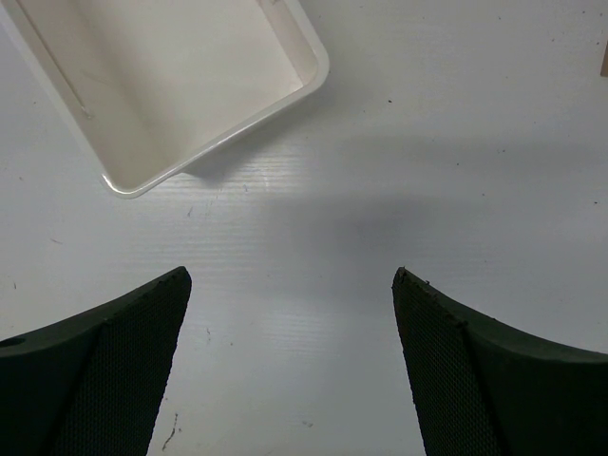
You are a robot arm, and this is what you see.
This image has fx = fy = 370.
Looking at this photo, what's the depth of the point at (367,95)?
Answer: roughly 28.7cm
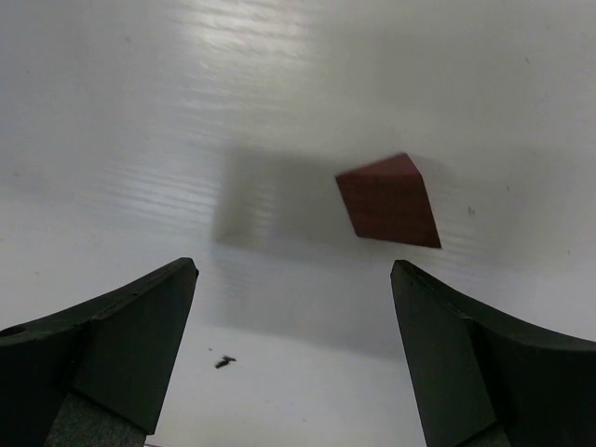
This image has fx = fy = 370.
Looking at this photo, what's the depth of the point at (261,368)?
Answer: roughly 19.6cm
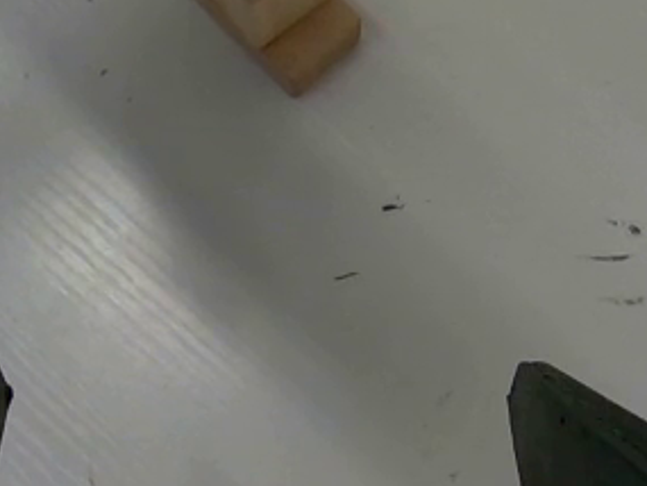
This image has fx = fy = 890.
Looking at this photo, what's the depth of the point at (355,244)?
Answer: roughly 27.6cm
